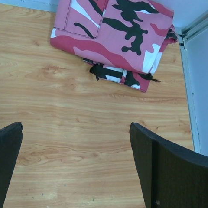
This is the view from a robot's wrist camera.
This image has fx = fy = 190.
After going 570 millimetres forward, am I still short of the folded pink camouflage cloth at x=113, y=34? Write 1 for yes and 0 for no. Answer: 0
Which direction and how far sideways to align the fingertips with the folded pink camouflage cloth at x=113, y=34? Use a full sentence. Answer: The off-center distance of the folded pink camouflage cloth at x=113, y=34 from the gripper centerline is 7.0 centimetres to the right.
